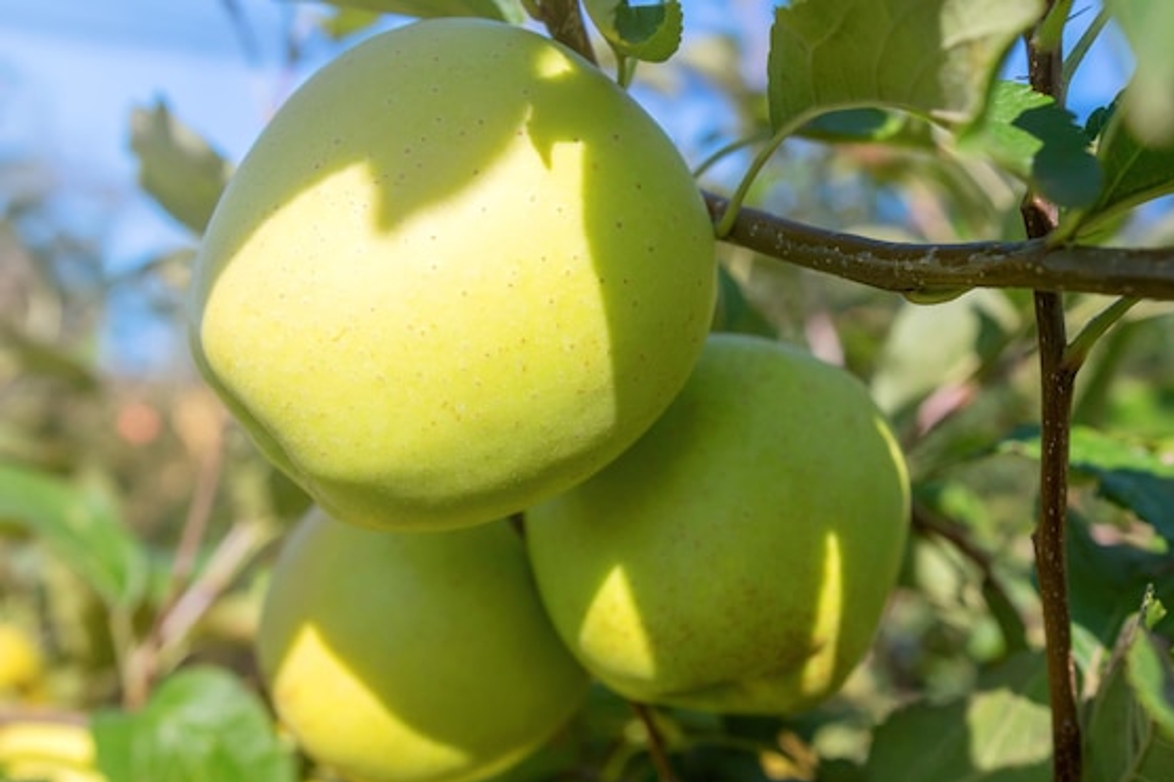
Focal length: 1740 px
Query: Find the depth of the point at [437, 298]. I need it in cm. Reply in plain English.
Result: From where the picture was taken, the point at [437, 298] is about 25 cm away.
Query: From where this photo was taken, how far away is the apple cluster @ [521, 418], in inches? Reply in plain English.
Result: From the viewpoint of this photo, the apple cluster @ [521, 418] is 10 in away.
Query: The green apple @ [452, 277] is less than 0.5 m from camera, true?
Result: Yes
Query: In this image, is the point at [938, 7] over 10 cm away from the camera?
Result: Yes
